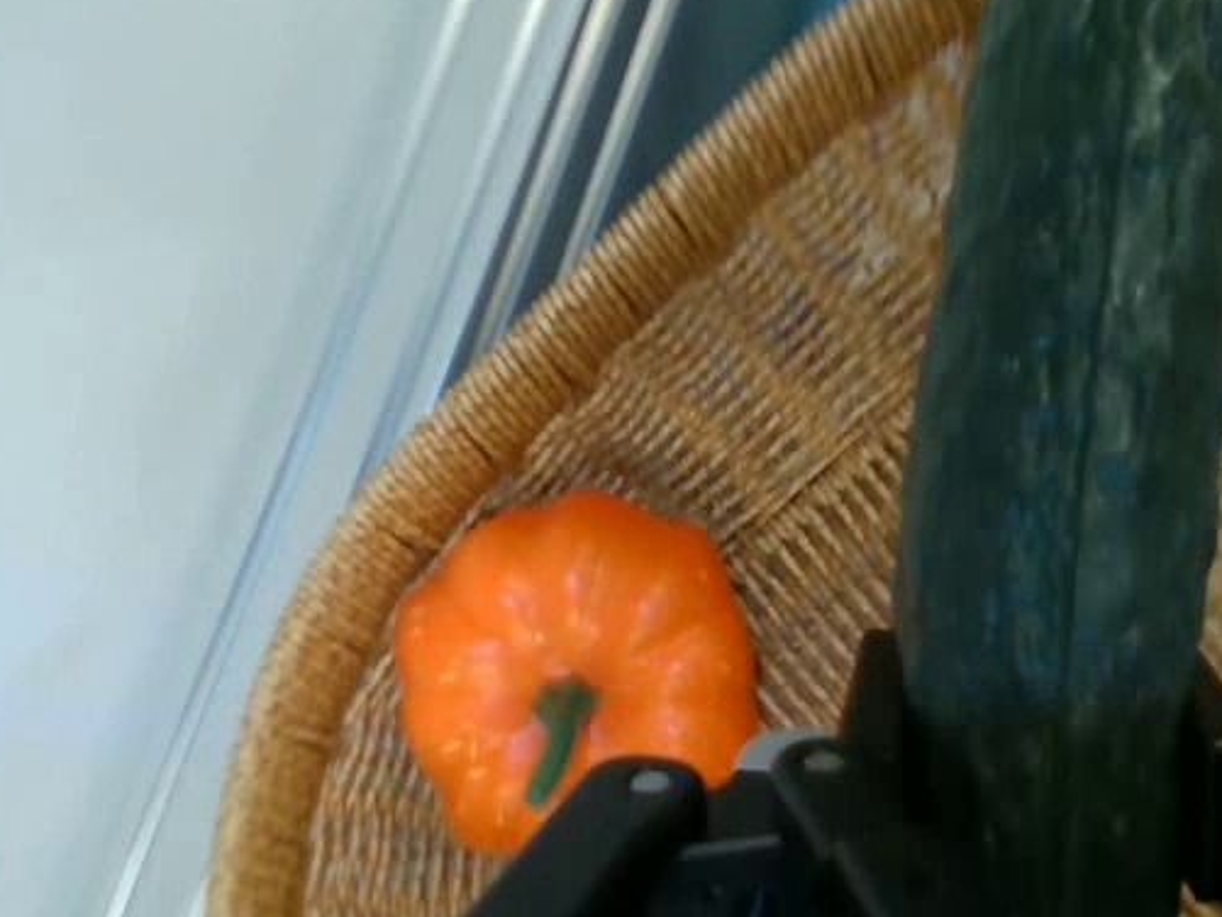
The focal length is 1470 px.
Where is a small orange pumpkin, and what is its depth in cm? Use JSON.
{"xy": [576, 659], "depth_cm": 30.9}
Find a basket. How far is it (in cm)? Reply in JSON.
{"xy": [820, 306], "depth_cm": 33.9}
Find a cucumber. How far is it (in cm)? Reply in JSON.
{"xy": [1101, 352], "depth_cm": 13.9}
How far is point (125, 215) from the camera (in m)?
0.444
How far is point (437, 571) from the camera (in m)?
0.330
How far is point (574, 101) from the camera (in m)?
0.469
